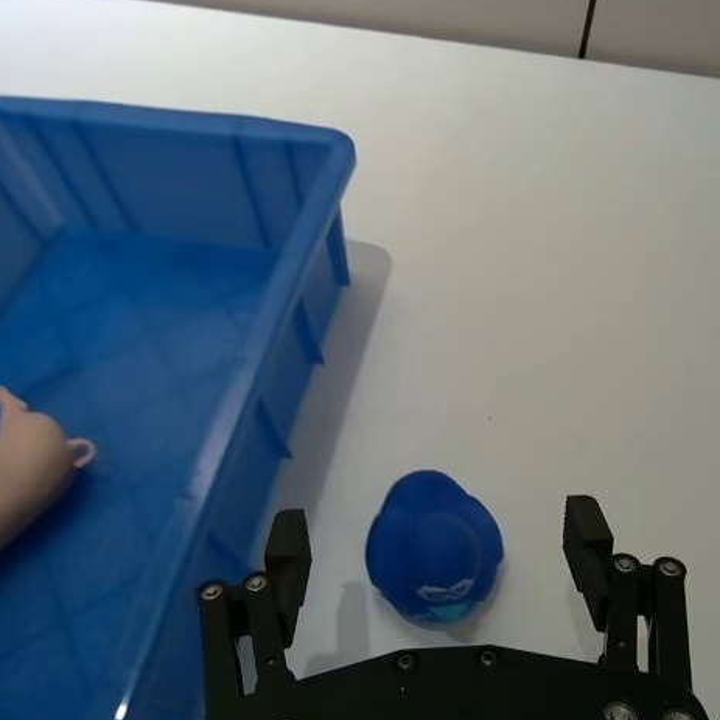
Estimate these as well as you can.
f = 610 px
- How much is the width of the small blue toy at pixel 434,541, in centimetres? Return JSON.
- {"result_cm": 4.7}
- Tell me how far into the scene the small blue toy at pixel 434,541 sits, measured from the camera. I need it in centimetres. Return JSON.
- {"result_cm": 18.9}
